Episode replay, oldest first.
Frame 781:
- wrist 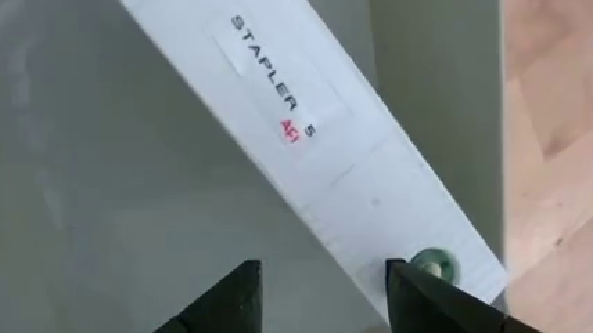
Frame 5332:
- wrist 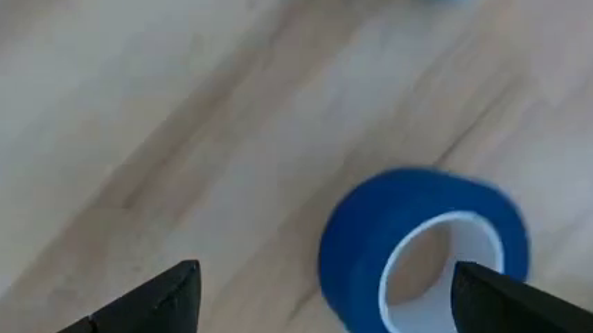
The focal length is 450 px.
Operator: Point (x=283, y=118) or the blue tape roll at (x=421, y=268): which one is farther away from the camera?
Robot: blue tape roll at (x=421, y=268)
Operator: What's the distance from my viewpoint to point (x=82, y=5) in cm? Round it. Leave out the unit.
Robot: 11
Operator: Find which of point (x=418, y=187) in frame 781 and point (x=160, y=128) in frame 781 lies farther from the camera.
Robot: point (x=160, y=128) in frame 781
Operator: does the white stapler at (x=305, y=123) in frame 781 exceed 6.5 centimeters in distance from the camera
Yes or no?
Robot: Yes
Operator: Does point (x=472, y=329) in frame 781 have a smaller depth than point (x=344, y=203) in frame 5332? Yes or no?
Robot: Yes
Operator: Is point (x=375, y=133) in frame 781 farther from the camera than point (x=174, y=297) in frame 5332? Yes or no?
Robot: Yes
